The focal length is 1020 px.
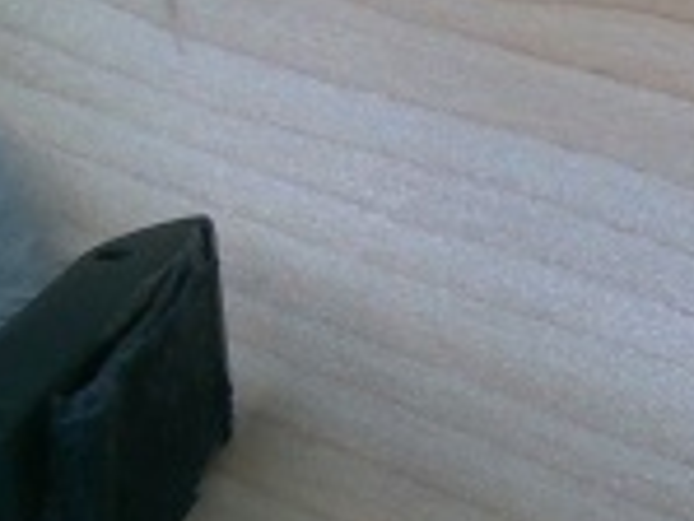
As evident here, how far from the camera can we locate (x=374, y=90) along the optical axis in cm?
12.4

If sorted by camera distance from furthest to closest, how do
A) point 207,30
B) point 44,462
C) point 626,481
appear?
point 207,30, point 626,481, point 44,462

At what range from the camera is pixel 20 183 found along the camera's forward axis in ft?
0.409

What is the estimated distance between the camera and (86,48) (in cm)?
13.2

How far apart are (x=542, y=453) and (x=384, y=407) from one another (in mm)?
17

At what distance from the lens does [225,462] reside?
0.107 meters

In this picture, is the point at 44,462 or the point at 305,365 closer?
the point at 44,462

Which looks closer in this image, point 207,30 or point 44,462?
point 44,462

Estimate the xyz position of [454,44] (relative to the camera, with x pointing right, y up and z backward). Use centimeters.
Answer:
(1.4, 2.7, -12.5)

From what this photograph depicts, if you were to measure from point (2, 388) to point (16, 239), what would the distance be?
4.3cm

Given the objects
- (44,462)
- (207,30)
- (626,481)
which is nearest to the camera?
(44,462)

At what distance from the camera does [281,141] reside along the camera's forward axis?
122 mm

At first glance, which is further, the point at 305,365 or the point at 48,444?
the point at 305,365

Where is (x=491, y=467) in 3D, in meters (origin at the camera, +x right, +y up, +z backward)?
(0.015, -0.021, -0.102)

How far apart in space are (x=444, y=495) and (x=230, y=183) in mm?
44

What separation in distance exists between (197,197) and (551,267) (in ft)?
0.136

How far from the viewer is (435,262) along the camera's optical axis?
11.2 centimetres

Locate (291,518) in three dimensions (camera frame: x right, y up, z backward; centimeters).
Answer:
(-0.5, -2.5, -10.3)

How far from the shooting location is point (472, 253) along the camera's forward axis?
0.368 ft

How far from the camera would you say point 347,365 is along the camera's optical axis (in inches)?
4.28

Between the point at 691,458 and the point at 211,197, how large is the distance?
0.060 metres

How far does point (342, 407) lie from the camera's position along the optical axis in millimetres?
107

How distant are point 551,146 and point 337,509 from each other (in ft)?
0.155
